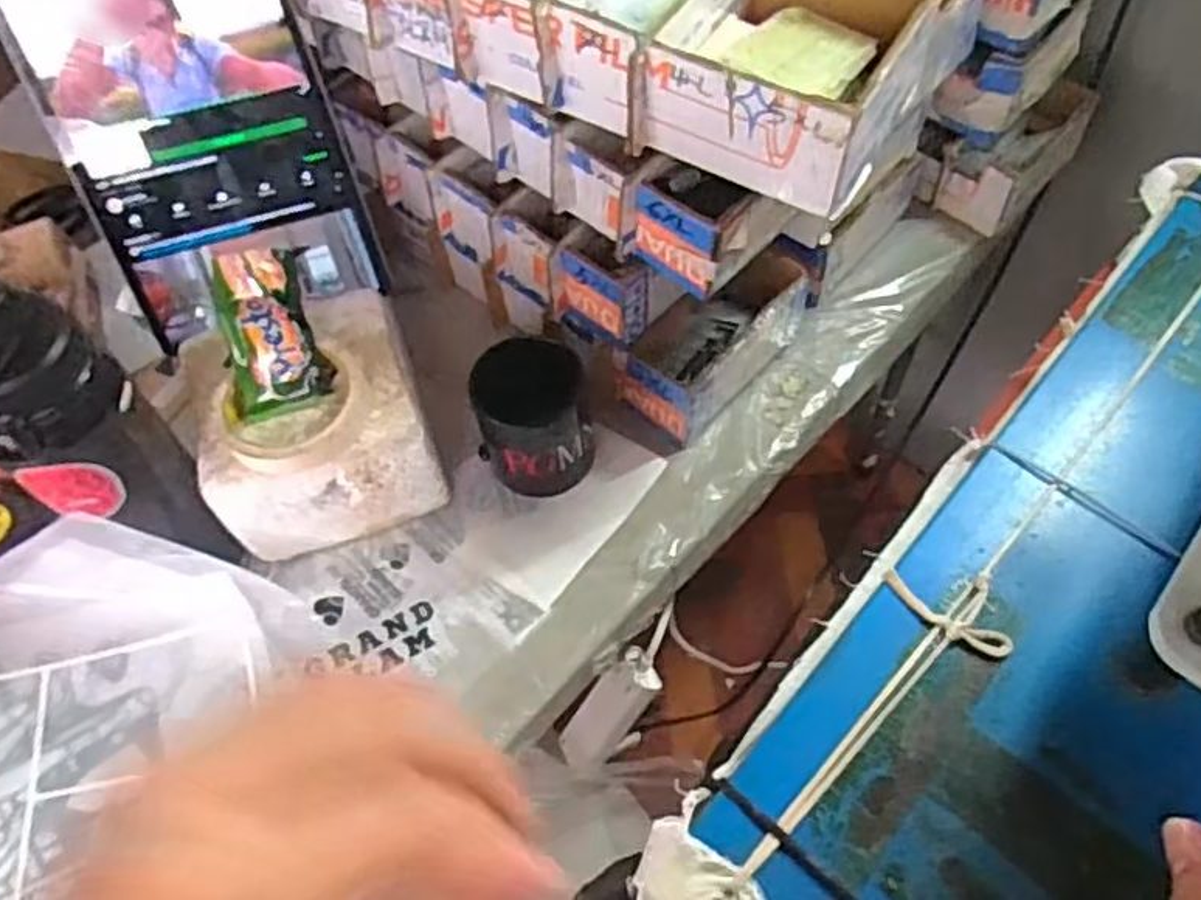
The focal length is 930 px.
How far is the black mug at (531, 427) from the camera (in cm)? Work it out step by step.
Endpoints: (531, 335), (531, 497)
Actual size ~ 11.7 cm
Size in the image = 497 - 335 = 162 px
Distance from the camera = focal length * actual size / size in the image = 930 * 11.7 / 162 = 67.2 cm
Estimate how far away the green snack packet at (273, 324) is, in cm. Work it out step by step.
Endpoints: (254, 248), (287, 412)
Actual size ~ 10.7 cm
Size in the image = sqrt((287 - 254)**2 + (412 - 248)**2) = 167 px
Distance from the camera = focal length * actual size / size in the image = 930 * 10.7 / 167 = 59.6 cm
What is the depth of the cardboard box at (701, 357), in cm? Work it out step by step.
Endpoints: (794, 254), (638, 413)
Actual size ~ 17.8 cm
Size in the image = sqrt((794 - 638)**2 + (413 - 254)**2) = 223 px
Distance from the camera = focal length * actual size / size in the image = 930 * 17.8 / 223 = 74.2 cm
